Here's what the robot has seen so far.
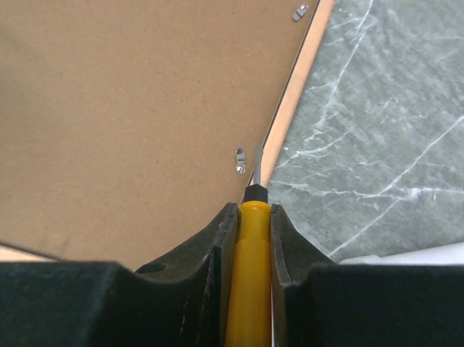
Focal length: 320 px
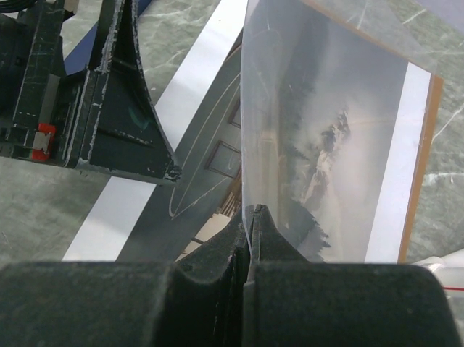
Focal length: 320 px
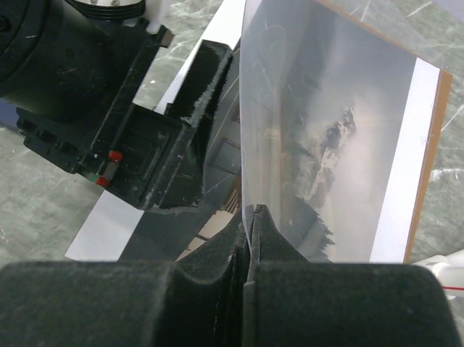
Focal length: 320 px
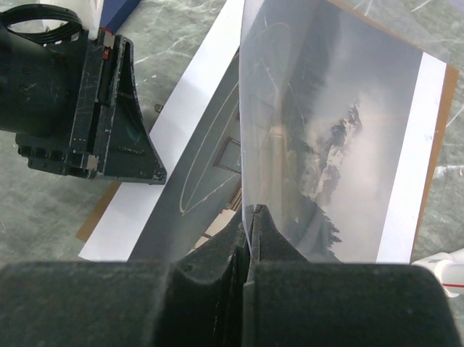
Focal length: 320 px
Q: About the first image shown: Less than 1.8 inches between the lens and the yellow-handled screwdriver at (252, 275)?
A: No.
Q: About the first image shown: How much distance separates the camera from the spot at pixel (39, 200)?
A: About 9.8 inches.
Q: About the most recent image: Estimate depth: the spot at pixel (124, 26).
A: About 14.0 inches.
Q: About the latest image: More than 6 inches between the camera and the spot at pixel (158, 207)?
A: Yes.
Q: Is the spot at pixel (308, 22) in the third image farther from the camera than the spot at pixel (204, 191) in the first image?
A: Yes.
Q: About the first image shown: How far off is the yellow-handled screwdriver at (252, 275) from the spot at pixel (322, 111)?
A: About 9.7 inches.
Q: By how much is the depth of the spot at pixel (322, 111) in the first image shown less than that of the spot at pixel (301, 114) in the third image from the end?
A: 2.3 inches.
